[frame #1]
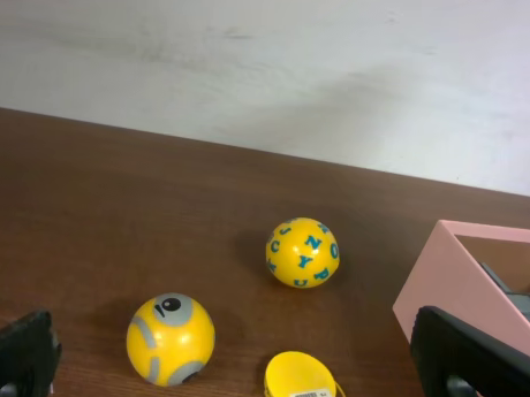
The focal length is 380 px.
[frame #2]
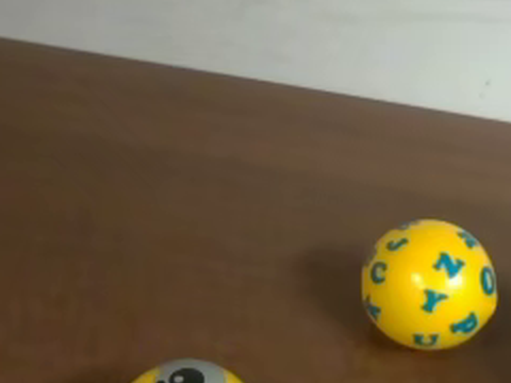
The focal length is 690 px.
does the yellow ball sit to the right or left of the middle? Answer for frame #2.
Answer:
right
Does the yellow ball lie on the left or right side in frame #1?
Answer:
left
